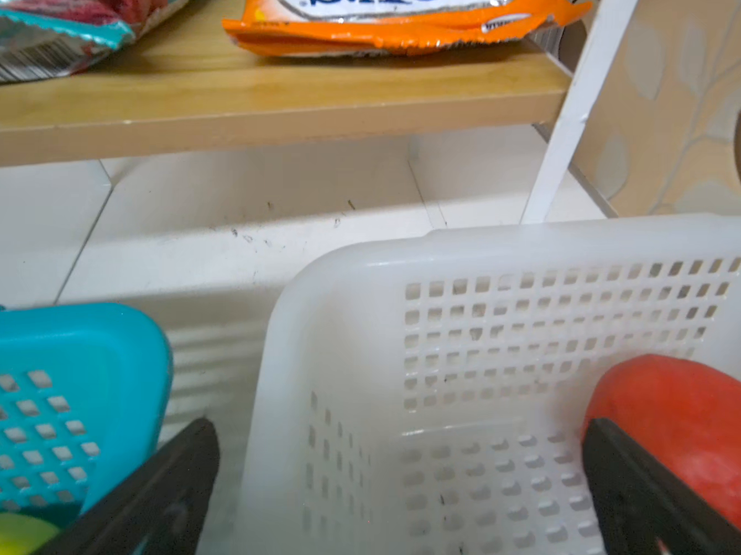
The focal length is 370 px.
Prompt: how far sideways is the white basket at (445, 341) from the tool tip
In centimetres, please. Reply in plain English.
Response: The arm's lateral step to align the jaws with the white basket is 2.3 cm to the right.

Prompt: how far do the fingers have to go forward to get to the white basket
In centimetres, please. Reply in plain English.
Response: The axial distance from the jaws to the white basket is 7.3 cm.

